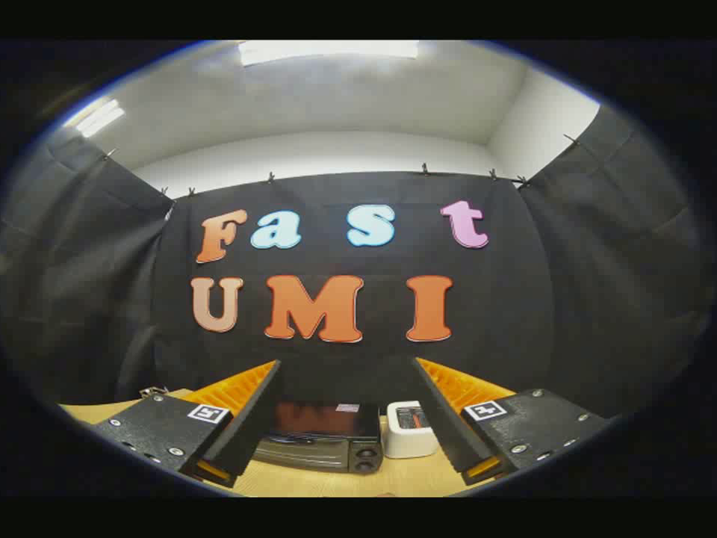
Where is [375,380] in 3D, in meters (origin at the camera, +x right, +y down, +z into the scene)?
(0.068, 0.485, 0.840)

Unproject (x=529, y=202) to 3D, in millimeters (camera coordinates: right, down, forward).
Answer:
(939, -428, 1049)

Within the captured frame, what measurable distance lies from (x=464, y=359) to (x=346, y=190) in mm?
973

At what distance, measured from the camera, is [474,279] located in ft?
3.03

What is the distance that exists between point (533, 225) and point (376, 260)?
2.715 feet

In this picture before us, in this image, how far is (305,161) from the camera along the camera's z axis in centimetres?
174.5

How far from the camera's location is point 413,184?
1075 millimetres

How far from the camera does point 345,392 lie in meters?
0.83

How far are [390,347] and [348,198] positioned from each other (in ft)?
2.46

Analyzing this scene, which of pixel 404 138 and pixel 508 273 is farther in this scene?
pixel 404 138

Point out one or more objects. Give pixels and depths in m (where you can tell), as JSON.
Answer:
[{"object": "black box-shaped toaster oven", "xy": [322, 441], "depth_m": 0.442}, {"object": "small white rounded container", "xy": [408, 431]}]

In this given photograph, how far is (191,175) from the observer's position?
1687 millimetres

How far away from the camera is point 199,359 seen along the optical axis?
0.90m

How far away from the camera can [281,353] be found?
888 millimetres

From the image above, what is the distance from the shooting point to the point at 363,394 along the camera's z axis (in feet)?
2.71

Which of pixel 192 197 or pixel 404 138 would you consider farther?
pixel 404 138

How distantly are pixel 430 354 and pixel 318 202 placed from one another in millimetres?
881
